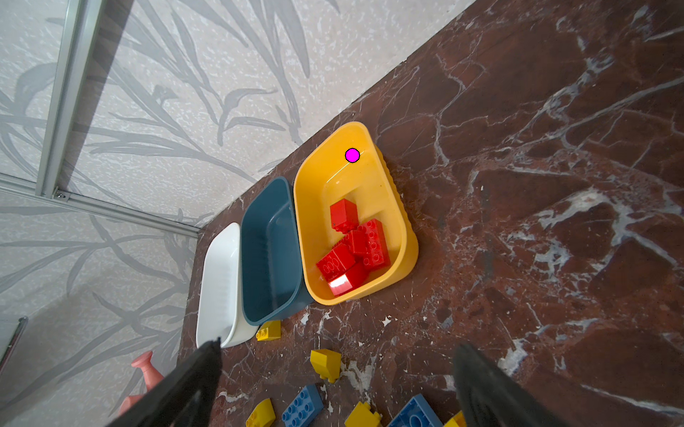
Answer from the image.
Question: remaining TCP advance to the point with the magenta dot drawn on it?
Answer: 36.8 centimeters

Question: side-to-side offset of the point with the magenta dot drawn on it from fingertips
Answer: 3.9 centimeters to the right

